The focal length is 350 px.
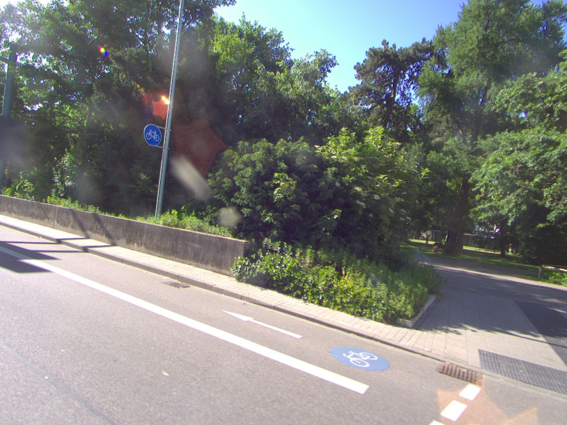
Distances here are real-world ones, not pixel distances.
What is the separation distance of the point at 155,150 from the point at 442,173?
2362cm

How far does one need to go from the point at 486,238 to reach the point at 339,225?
54.2 meters

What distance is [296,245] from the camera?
7.96m

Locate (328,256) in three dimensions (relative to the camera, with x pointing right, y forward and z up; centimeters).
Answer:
(97, 761, -93)

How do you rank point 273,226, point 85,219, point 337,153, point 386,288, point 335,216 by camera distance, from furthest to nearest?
point 85,219 → point 337,153 → point 273,226 → point 335,216 → point 386,288

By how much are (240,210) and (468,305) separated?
6127 mm

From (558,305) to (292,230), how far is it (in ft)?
26.9

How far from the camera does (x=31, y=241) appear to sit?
971 cm

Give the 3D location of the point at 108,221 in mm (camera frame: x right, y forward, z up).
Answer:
(-5374, 10554, -264)

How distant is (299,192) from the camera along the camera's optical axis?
831 cm

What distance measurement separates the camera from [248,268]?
7.65m

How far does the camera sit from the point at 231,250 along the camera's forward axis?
8.12m

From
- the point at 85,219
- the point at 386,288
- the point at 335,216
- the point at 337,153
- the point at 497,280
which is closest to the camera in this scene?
the point at 386,288

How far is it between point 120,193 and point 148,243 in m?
4.29

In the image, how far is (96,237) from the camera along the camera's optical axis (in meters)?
10.9

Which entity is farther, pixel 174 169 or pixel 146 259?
pixel 174 169

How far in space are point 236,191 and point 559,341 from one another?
24.5ft

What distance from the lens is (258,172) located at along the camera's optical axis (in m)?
8.85

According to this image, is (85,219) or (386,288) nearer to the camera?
(386,288)

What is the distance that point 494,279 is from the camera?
1544 centimetres

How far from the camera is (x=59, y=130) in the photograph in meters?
18.1

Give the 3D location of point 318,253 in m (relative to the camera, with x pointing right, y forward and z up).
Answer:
(0.84, 8.47, -0.94)

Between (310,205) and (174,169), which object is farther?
(174,169)
